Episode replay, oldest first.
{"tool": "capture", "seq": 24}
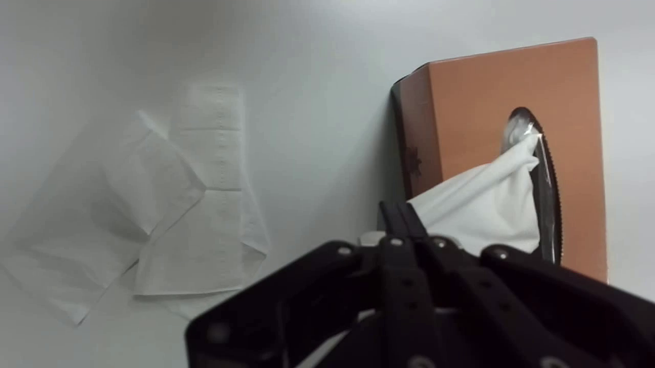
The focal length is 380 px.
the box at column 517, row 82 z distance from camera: 25.3 centimetres
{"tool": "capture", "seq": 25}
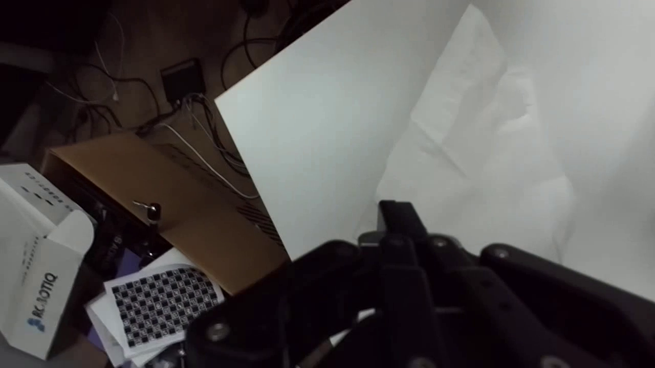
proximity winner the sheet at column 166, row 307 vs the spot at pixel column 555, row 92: the spot at pixel column 555, row 92
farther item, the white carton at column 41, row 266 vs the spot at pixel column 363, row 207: the white carton at column 41, row 266
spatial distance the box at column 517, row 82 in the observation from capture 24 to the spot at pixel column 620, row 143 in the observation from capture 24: 22.2 centimetres
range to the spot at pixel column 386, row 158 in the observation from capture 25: 51.4 centimetres
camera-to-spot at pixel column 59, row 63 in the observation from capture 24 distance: 35.3 centimetres
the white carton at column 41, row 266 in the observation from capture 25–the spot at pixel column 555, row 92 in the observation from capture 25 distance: 124.5 centimetres
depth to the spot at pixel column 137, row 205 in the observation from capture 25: 103.0 centimetres
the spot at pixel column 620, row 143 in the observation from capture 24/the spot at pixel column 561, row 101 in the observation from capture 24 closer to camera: the spot at pixel column 561, row 101 in the observation from capture 24
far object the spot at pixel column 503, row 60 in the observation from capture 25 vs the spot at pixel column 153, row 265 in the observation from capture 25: the spot at pixel column 153, row 265 in the observation from capture 25
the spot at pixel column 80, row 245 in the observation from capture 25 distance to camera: 102.7 centimetres
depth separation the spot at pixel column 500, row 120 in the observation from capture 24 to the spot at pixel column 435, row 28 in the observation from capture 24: 10.7 centimetres
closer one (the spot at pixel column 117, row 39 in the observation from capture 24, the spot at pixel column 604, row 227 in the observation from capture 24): the spot at pixel column 604, row 227 in the observation from capture 24
